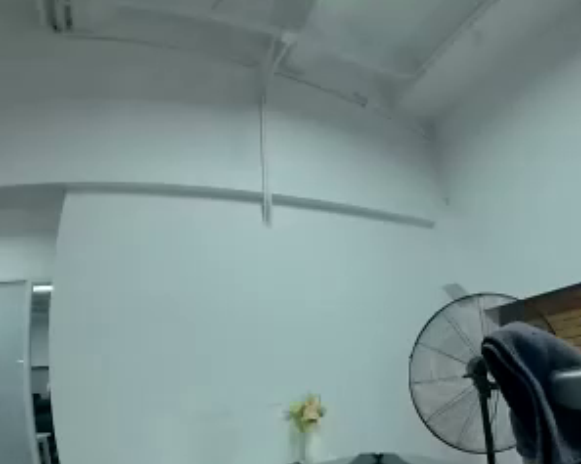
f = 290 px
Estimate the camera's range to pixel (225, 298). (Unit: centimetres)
About 141.3 cm.
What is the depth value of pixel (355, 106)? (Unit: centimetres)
About 233.1 cm.
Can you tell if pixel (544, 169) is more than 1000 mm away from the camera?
Yes.
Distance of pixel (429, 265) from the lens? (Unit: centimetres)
About 193.3 cm.
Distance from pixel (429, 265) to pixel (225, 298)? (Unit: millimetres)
About 1392 mm.
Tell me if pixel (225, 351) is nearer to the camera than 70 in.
Yes.
